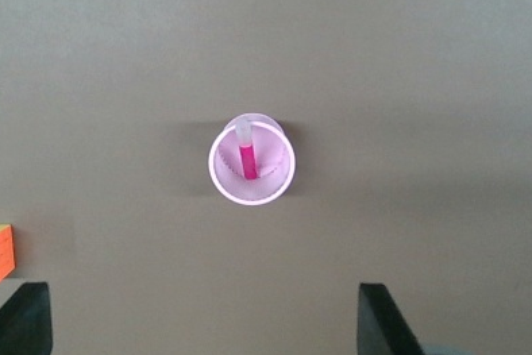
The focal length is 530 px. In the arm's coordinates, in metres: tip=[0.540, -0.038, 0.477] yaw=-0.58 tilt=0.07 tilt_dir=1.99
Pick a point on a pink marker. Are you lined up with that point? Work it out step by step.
Pink marker: at (243, 130)
Spot straight below the gripper: (251, 155)
Offset right in the image ≈ -0.005 m
Offset up in the image ≈ 0.031 m
Image right, in the arm's axes = (cos(yaw), sin(yaw)) = (cos(-0.58), sin(-0.58)) = (0.836, -0.548)
Image up, in the arm's axes = (-sin(yaw), cos(yaw)) = (0.548, 0.836)
Move = offset right × image right + offset up × image up = -0.005 × (0.836, -0.548) + 0.031 × (0.548, 0.836) = (0.013, 0.029) m
Target = tip + move = (0.540, -0.038) + (0.013, 0.029) = (0.553, -0.009) m
Length of the move = √(0.013² + 0.029²) = 0.032 m
Lined up (within 0.02 m)? 0.032 ≥ 0.02, so no
